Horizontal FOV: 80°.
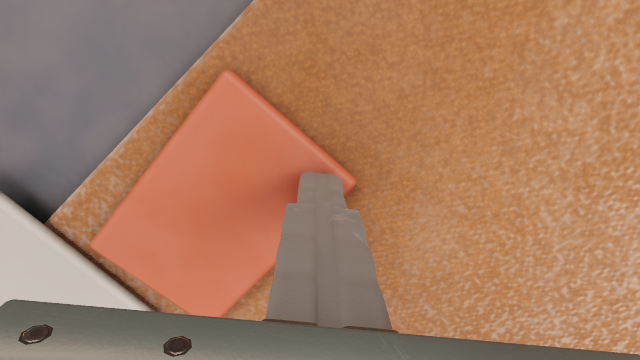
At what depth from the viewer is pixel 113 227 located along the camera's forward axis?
224mm

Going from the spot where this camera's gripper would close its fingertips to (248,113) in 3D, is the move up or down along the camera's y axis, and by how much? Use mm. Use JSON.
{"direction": "up", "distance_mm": 42}

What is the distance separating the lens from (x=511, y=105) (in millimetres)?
200

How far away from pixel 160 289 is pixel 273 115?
133mm

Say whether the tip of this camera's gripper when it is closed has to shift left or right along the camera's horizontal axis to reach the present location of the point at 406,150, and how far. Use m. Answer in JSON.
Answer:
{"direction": "right", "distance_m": 0.048}

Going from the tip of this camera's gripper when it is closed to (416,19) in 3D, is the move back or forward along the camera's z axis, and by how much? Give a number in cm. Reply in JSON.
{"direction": "back", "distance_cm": 2.2}

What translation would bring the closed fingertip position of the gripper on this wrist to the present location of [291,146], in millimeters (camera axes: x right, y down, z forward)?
(-14, -25, -5)

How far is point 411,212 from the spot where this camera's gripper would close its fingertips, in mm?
57

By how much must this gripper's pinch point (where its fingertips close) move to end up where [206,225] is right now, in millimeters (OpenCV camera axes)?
(-65, 19, 13)

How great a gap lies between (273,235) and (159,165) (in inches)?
2.90

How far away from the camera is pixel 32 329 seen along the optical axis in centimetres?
6.7

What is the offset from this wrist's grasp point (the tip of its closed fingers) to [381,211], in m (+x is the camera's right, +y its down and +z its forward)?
(0.037, 0.011, 0.016)

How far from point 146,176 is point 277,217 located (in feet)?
0.247

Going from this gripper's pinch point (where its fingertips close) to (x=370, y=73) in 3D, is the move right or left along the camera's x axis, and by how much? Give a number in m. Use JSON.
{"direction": "right", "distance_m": 0.026}

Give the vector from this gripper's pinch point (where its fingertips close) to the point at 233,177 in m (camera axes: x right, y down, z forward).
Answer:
(-0.047, -0.009, 0.002)

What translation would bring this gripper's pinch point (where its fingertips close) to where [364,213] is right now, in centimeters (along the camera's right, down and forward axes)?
(2.7, 1.2, 1.7)

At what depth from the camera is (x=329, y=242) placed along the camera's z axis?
13.3 cm

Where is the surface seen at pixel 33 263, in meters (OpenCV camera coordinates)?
(-0.176, 0.051, 0.236)

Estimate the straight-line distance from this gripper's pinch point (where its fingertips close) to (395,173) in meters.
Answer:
0.045

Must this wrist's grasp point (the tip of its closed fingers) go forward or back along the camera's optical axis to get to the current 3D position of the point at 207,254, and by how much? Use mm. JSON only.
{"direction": "forward", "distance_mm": 21}
